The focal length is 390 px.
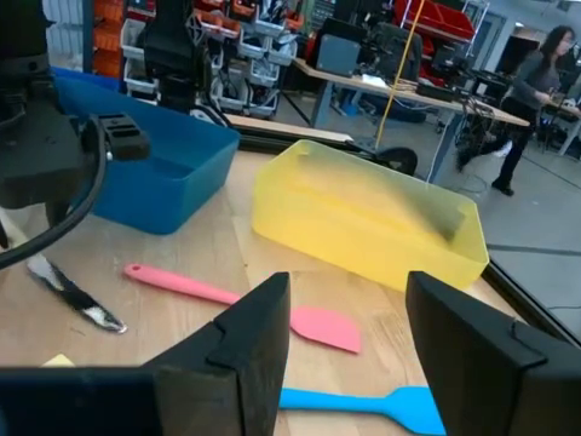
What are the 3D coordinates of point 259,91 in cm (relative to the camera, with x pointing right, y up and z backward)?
(-17.3, 72.8, -225.4)

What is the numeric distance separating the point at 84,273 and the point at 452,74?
3.83 metres

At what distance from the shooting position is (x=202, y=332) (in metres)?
0.07

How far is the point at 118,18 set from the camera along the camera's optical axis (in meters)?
2.29

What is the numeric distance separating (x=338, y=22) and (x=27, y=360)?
2244 millimetres

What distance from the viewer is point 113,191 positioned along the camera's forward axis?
0.38 meters

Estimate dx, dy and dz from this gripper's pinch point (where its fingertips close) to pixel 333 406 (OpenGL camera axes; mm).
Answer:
(14, -111, -157)

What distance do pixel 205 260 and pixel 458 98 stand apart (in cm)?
276.3

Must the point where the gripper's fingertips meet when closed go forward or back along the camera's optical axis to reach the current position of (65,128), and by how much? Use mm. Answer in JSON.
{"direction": "forward", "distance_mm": 139}

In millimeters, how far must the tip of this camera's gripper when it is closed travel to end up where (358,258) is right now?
308

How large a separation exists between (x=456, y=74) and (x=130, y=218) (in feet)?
12.35

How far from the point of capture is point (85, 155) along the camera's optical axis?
0.25 meters

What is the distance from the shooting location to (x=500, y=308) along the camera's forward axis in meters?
0.43

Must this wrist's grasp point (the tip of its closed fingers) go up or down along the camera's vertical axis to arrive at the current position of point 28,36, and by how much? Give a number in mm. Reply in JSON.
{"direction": "up", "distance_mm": 126}

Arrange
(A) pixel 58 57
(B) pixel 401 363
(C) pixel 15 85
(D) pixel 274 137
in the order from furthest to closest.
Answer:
(A) pixel 58 57 > (D) pixel 274 137 > (B) pixel 401 363 > (C) pixel 15 85

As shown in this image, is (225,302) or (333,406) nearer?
(333,406)

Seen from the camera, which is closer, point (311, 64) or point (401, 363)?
point (401, 363)

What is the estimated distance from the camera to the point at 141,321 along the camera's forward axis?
0.30 metres

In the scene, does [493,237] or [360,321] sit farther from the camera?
[493,237]

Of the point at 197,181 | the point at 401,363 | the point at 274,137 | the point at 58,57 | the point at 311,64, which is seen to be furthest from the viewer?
the point at 58,57

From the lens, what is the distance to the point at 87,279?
1.053 ft

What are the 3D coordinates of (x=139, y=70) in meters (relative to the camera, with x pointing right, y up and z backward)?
(-0.848, 0.832, -2.241)

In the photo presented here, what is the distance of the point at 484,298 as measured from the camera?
43.6 centimetres

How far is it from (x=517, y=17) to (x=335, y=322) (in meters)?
5.66

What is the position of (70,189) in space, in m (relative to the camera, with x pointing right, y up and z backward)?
(-0.137, 0.018, -0.249)

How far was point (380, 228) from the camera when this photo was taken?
38.4 cm

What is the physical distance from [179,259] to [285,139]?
1.293ft
